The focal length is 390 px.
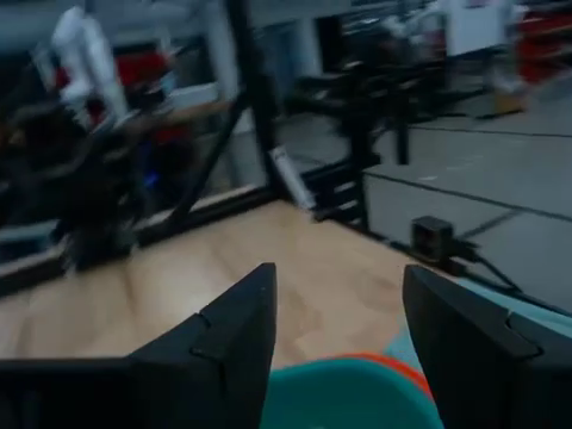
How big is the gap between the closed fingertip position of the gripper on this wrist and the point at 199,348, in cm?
5.6

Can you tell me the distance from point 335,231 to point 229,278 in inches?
7.30

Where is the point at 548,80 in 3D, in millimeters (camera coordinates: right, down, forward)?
(3064, -1565, 4312)

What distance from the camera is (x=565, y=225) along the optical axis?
6.642ft

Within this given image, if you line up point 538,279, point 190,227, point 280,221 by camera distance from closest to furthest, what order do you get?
point 280,221 < point 190,227 < point 538,279

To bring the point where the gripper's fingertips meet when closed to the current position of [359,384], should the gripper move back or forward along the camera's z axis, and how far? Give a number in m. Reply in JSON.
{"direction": "forward", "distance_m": 0.095}

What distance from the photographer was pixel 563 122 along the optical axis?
12.356 ft

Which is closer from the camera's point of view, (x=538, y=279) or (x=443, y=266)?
(x=443, y=266)

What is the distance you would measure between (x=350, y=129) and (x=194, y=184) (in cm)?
36.4

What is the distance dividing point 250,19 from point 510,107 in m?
4.597

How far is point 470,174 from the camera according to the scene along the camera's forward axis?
2974mm

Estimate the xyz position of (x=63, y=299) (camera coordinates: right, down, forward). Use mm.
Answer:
(-340, 131, 605)

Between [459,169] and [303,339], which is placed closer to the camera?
[303,339]

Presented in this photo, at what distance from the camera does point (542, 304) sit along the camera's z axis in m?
0.352

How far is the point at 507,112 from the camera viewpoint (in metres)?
4.435

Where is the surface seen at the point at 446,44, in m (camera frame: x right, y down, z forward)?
(1.859, -1.969, 4.370)

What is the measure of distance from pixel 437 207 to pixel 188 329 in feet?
8.794

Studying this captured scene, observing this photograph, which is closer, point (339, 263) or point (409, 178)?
point (339, 263)

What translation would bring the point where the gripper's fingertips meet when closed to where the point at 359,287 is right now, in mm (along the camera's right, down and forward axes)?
(71, 67, 344)

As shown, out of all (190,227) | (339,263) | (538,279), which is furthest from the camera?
(538,279)

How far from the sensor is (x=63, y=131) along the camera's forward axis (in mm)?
533

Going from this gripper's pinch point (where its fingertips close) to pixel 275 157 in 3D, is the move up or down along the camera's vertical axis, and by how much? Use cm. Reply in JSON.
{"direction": "up", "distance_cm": 13.7}

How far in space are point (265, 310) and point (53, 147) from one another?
1.808 ft

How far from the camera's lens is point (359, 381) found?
8.02 inches

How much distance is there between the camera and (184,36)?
14.760 feet

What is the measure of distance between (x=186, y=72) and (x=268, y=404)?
4.807 meters

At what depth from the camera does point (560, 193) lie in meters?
2.339
